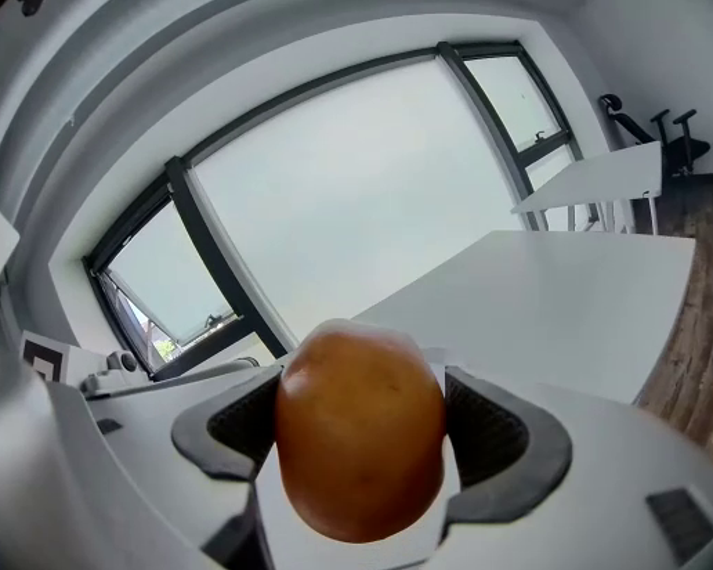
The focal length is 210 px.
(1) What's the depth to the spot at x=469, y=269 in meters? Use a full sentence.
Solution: In this image, the depth of the spot at x=469, y=269 is roughly 0.529m.
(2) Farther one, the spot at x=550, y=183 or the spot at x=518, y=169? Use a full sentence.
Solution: Depth comparison of the spot at x=550, y=183 and the spot at x=518, y=169: the farther is the spot at x=518, y=169.
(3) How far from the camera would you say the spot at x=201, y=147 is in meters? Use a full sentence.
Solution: In this image, the depth of the spot at x=201, y=147 is roughly 0.740m.
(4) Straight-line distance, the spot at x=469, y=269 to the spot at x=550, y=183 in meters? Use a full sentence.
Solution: The distance from the spot at x=469, y=269 to the spot at x=550, y=183 is 0.845m.
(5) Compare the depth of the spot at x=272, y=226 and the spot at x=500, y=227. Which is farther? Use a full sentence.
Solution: For the spot at x=272, y=226 versus the spot at x=500, y=227, the deeper object is the spot at x=500, y=227.
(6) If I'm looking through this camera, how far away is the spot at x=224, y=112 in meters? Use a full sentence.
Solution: The scene depth at the spot at x=224, y=112 is 0.651m.
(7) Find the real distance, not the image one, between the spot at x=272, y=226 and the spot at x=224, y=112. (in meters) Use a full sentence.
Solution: A string stretched from the spot at x=272, y=226 to the spot at x=224, y=112 would measure 0.575m.
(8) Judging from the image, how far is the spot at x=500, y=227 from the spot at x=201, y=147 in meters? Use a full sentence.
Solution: Measured in 3D, the distance from the spot at x=500, y=227 to the spot at x=201, y=147 is 1.703m.
